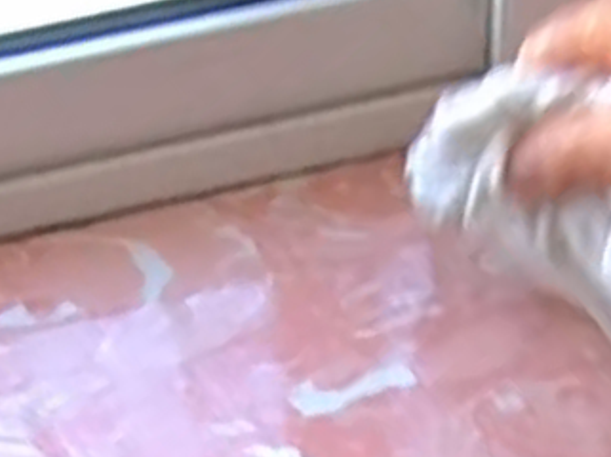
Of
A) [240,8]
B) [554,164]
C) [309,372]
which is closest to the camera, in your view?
[554,164]

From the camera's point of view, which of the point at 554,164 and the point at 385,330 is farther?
the point at 385,330

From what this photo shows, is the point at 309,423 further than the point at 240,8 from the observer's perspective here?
No

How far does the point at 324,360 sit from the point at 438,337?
1.66 inches

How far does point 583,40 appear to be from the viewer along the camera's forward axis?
1.362 feet

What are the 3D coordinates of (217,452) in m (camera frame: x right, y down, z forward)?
(-0.030, 0.076, 0.444)

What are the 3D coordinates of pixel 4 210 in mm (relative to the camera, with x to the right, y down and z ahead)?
(-122, -7, 530)

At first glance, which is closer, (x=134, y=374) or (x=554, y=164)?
(x=554, y=164)

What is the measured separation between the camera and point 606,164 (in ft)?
1.321

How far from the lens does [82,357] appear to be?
0.480 m

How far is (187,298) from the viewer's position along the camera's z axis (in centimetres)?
49.7

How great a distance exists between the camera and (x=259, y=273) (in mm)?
502

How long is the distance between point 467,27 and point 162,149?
0.134 m

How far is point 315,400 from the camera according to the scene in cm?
45.5

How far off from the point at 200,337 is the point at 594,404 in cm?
14.3

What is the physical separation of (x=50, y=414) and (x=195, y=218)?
0.354 feet

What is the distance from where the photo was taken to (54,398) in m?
0.466

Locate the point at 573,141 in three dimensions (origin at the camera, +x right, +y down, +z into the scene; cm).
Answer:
(8.4, -2.7, 40.7)

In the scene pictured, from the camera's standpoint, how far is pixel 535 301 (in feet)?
1.550

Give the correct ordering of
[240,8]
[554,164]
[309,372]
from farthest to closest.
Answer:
[240,8] → [309,372] → [554,164]

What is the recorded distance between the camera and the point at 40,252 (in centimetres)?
52.1

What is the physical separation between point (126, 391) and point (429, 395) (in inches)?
4.24

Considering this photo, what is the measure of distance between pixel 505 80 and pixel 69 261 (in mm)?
190
